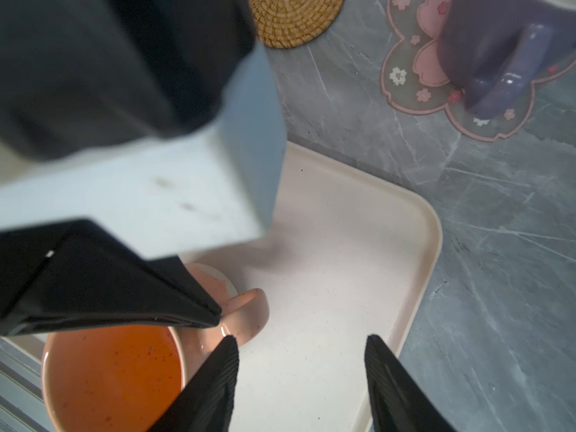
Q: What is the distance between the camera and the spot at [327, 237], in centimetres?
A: 20.7 centimetres.
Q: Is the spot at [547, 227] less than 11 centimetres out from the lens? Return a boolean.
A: False
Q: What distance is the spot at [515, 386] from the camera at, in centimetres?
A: 18.0 centimetres.
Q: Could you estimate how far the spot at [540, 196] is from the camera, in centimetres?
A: 17.8 centimetres.
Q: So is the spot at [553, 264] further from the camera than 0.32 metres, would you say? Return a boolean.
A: False
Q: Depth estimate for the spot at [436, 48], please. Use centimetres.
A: 19.3 centimetres.
